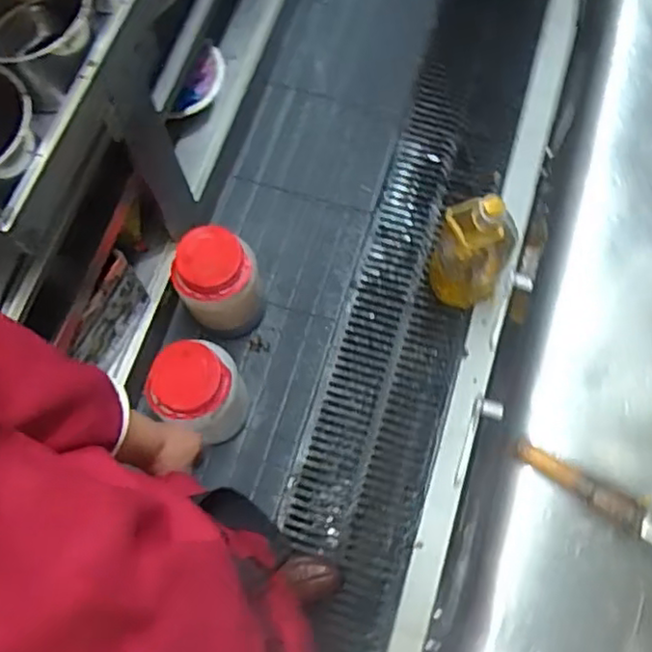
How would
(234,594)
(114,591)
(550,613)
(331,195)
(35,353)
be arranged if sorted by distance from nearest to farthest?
1. (114,591)
2. (234,594)
3. (35,353)
4. (550,613)
5. (331,195)

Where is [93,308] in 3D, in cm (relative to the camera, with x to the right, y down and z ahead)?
(-40.2, -3.1, 117.2)

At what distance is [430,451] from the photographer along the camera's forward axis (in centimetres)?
152.9

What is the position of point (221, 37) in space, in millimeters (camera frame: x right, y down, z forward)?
(-248, -685, 1609)

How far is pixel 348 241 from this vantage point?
1.691 meters

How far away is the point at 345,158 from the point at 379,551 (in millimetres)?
1009

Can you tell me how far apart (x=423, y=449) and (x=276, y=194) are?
2.480ft

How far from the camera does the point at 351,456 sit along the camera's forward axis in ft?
4.988

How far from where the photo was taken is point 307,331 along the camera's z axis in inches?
63.20

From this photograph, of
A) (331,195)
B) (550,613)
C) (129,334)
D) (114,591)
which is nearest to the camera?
(114,591)

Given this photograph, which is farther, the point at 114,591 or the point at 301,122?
the point at 301,122

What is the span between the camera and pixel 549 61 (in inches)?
72.43

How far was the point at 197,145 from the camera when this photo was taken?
1.534 meters

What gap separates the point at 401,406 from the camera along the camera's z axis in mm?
1553

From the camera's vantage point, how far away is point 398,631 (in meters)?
1.424

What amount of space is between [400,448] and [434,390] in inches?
6.19

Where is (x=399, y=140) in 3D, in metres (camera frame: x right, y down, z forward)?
(0.203, -0.511, 1.867)

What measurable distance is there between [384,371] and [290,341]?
231 millimetres

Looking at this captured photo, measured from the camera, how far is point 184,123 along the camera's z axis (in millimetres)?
1521

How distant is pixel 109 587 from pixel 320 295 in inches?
52.82

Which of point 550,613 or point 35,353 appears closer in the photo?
point 35,353

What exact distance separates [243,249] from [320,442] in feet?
1.537
